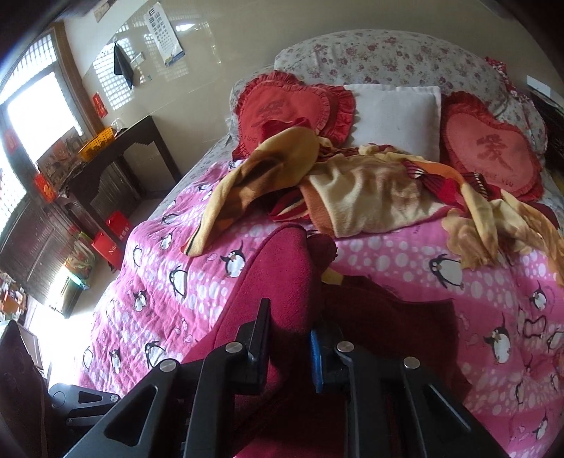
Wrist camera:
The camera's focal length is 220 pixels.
Q: At what distance from the camera does the surface at 226,128 appear in cm?
A: 117.8cm
Q: Between the surface at 331,209 and the surface at 265,359, which is at greater depth?
A: The surface at 331,209
Q: How far is the surface at 338,251 from me, looking through this camera in cm?
A: 27.3cm
Q: Where along the depth axis is the surface at 251,89, counting from the camera in cm?
A: 64.0cm
Q: camera to the surface at 103,210 distance pls
Give it in cm.
A: 168.0cm
Q: Please estimate how far the surface at 331,209 lies from the surface at 338,251. Give it in cm.
A: 5.5cm
Q: depth of the surface at 329,360
Give it in cm.
A: 7.3cm
